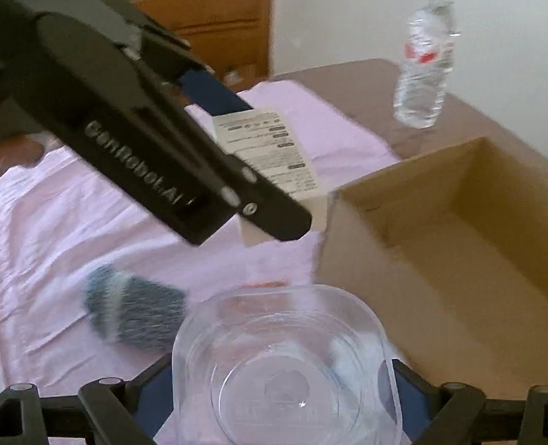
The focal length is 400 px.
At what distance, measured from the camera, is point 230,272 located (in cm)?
34.7

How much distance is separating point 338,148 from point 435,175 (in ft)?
0.543

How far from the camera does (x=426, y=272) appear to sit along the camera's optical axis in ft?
1.205

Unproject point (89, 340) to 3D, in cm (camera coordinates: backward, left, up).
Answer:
(-28.7, 14.6, -8.8)

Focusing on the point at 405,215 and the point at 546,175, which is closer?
the point at 405,215

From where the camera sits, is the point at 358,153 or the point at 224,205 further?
the point at 358,153

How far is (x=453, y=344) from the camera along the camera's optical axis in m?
0.213

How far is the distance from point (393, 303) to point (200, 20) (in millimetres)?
593

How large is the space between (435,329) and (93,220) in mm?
321

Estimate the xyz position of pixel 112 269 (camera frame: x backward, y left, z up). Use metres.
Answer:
(-0.294, 0.124, -0.034)

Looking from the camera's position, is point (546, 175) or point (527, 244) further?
point (546, 175)

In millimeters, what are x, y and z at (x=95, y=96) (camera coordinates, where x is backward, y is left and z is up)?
(-101, 48, 36)

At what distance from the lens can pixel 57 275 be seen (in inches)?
12.85

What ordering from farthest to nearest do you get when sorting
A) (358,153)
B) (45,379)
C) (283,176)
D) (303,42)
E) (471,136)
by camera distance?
(303,42)
(471,136)
(358,153)
(45,379)
(283,176)

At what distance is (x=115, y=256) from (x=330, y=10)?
1.667 m

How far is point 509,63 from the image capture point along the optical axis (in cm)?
109.1

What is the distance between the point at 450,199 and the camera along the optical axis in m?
0.409

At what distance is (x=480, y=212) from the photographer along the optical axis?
1.296ft

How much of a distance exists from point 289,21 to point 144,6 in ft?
4.885

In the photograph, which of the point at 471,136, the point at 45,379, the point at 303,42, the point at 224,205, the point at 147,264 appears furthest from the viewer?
the point at 303,42

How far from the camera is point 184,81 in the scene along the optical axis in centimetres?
21.4

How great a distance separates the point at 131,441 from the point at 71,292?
0.293 m

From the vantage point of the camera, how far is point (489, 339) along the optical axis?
0.323m
